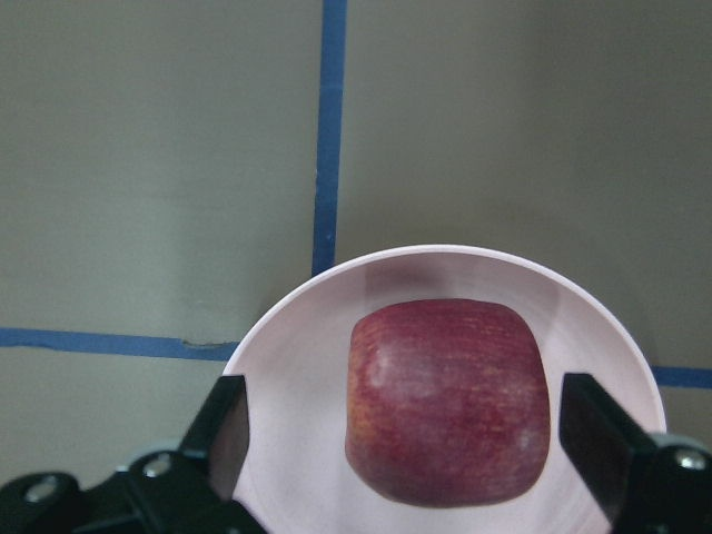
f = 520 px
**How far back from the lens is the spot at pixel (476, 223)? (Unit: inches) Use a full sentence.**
Seen from the camera, the spot at pixel (476, 223) lies at a depth of 8.9 inches.

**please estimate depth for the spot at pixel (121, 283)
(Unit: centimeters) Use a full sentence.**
The range from the camera to the spot at pixel (121, 283) is 23.5 centimeters.

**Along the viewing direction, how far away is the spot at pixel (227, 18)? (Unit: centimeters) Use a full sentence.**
The spot at pixel (227, 18) lies at roughly 21.0 centimeters from the camera.

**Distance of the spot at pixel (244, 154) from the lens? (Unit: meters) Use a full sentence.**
Relative to the camera, the spot at pixel (244, 154) sits at a depth of 0.222 meters.

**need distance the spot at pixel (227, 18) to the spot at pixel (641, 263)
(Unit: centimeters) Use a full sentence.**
Taking depth into account, the spot at pixel (227, 18) and the spot at pixel (641, 263) are 20.4 centimeters apart.

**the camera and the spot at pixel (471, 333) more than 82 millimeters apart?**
Yep

